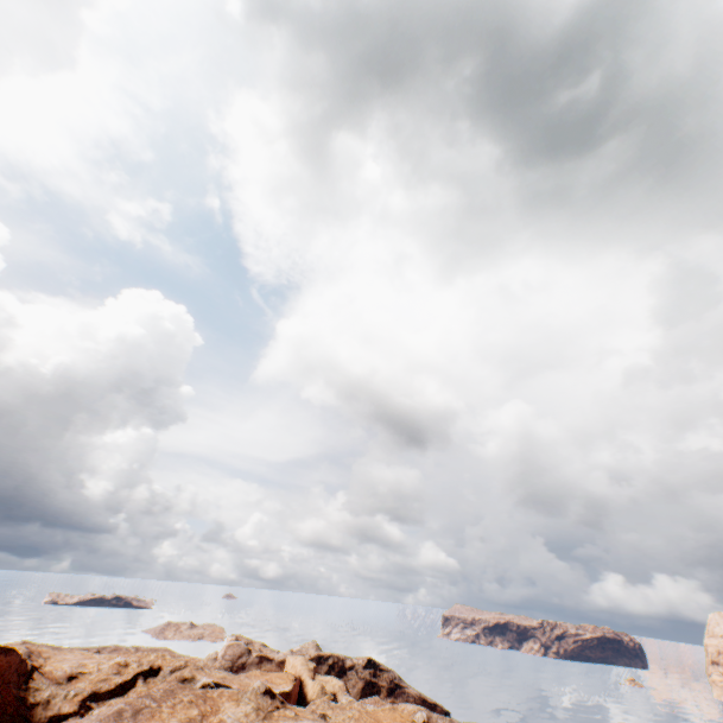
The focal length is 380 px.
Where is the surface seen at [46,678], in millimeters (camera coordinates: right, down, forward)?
(-42275, 42764, 50673)

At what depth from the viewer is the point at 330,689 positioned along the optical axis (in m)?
72.0

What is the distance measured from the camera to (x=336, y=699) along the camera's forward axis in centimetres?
6976

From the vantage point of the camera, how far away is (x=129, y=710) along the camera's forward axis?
40.7m

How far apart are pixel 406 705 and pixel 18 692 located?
5452 cm

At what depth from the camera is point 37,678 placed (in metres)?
49.7

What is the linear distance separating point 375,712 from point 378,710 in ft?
2.36

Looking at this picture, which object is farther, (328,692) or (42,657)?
(328,692)

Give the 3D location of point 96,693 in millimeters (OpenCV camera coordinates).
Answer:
(-35138, 44289, 50018)

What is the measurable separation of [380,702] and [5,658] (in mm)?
53760

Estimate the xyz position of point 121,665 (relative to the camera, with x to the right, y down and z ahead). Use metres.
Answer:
(-37.27, 47.43, 58.61)

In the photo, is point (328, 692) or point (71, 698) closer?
point (71, 698)

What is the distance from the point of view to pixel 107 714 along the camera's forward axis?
1561 inches

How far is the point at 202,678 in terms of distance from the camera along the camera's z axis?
55.0m

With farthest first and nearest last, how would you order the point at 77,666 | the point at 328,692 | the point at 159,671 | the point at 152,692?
the point at 328,692
the point at 159,671
the point at 77,666
the point at 152,692

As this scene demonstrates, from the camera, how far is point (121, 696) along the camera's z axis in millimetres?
52395

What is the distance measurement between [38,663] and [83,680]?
737cm

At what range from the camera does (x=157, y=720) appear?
4074 centimetres

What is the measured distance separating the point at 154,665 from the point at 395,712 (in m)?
40.6

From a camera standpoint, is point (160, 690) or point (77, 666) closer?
point (160, 690)

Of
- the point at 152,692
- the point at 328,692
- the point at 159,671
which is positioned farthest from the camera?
the point at 328,692

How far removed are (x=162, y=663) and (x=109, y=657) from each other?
36.1ft

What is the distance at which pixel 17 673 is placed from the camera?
44.5 meters
